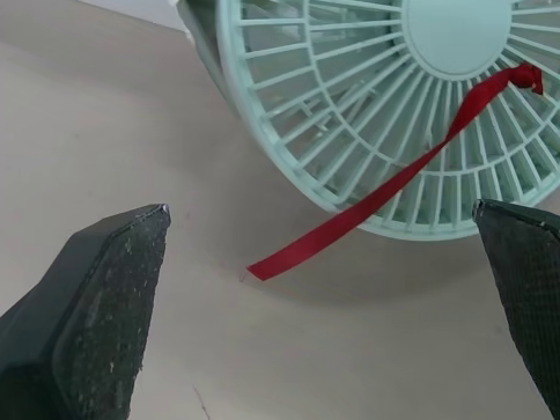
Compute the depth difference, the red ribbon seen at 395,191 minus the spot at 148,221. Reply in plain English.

1.5 inches farther.

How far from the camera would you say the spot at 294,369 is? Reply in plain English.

Maybe 6.8 inches.

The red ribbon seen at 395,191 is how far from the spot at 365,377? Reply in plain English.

It's about 3.0 inches.

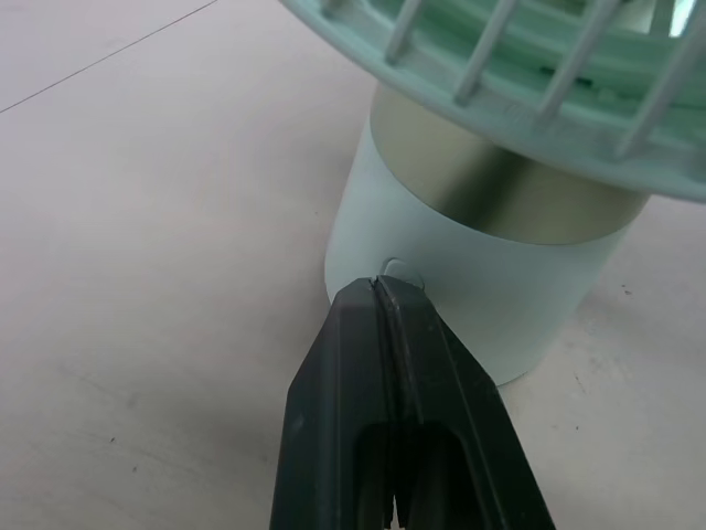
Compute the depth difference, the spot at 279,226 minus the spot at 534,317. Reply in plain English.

2.0 inches farther.

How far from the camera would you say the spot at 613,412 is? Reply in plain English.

Maybe 4.8 inches.

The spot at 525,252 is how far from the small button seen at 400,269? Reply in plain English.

It's about 1.1 inches.

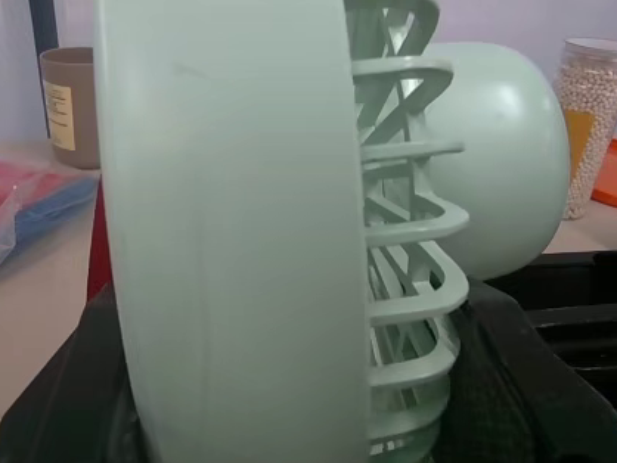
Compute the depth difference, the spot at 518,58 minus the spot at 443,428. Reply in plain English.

1.9 inches farther.

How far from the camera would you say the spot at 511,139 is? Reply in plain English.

Maybe 4.4 inches.

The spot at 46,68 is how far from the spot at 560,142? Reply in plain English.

It's about 18.1 inches.

